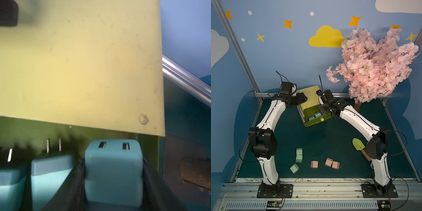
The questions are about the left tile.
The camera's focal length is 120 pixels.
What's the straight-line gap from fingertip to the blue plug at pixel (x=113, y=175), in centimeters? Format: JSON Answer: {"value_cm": 1.5}
